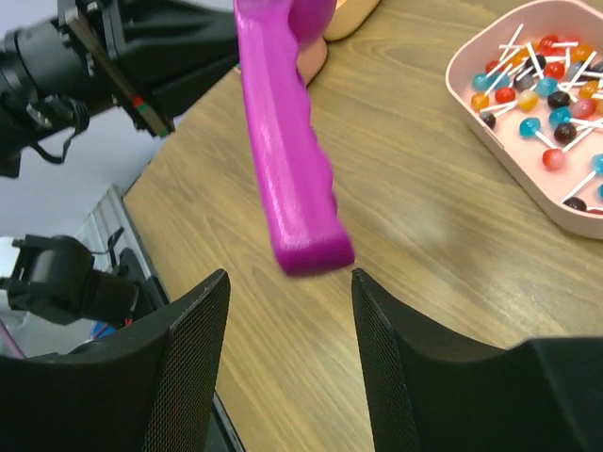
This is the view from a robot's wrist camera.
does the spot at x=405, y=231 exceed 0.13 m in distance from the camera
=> yes
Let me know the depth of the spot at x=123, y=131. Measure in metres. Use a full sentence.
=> Along the camera's viewing axis, the spot at x=123, y=131 is 0.653 m out.
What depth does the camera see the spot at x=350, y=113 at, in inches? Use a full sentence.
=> Measured from the camera, the spot at x=350, y=113 is 16.1 in away.
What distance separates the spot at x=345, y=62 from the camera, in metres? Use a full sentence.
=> The depth of the spot at x=345, y=62 is 0.450 m.
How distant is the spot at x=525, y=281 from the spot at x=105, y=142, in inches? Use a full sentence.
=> As the crow flies, the spot at x=105, y=142 to the spot at x=525, y=281 is 26.2 in.
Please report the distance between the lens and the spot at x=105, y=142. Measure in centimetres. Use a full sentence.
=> Relative to the camera, the spot at x=105, y=142 sits at a depth of 64.5 cm.
